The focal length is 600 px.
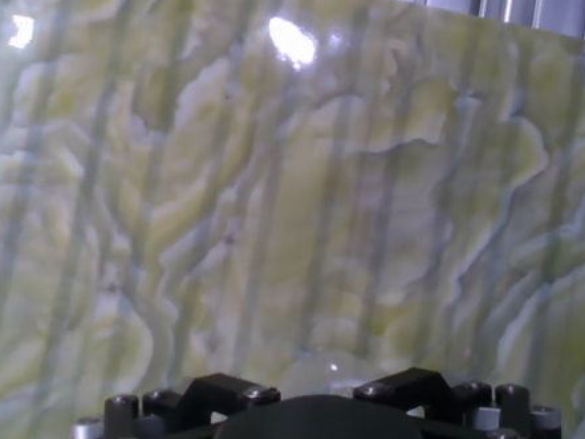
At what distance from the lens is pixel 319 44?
0.416 metres

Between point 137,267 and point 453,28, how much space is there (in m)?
0.274

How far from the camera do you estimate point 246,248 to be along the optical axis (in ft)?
1.342

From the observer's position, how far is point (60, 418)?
0.401 metres

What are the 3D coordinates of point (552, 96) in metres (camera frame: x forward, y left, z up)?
(0.418, -0.186, 0.088)

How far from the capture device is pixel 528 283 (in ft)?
1.352

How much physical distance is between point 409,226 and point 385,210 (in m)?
0.020

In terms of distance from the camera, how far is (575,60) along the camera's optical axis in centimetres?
42.0

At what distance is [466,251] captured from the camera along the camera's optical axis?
41.2 centimetres

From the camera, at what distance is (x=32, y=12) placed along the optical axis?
16.26 inches

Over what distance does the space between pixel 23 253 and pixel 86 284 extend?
4.5 cm

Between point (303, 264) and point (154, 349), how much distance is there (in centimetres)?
11.3

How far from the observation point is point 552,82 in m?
0.418

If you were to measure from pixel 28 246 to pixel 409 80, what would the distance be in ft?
0.918

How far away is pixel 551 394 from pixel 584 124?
192 mm

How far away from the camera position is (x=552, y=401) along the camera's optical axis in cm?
40.9

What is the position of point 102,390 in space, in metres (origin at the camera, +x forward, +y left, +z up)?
(0.403, 0.123, -0.112)

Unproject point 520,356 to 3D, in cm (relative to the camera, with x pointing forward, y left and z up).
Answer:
(41.0, -15.8, -9.5)
